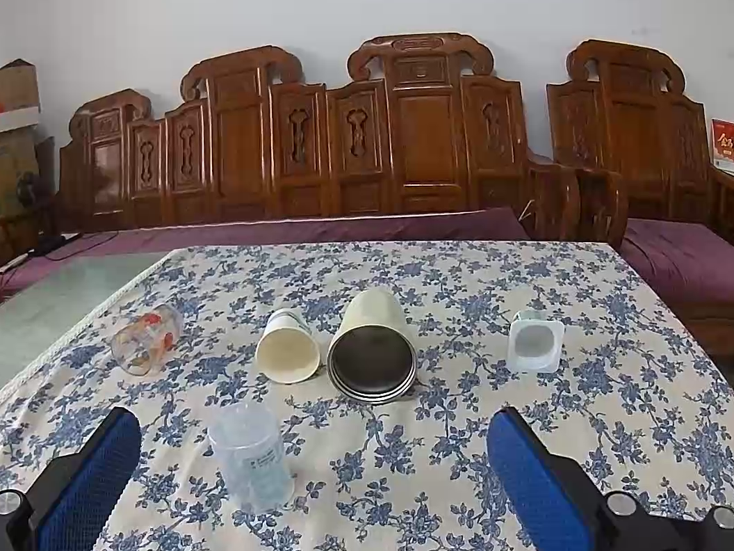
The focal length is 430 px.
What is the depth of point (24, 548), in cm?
5.7
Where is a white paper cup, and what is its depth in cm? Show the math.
Location: (287, 353)
Edge pixels: (255, 363), (312, 334)
Size in the image = √((312 − 255)² + (363 − 334)²) = 64 px
Physical size ≈ 7.2 cm
Distance from the camera = focal length × physical size / size in the image = 430 × 7.2 / 64 = 48.4 cm
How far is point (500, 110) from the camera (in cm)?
128.6
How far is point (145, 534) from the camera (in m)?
0.30
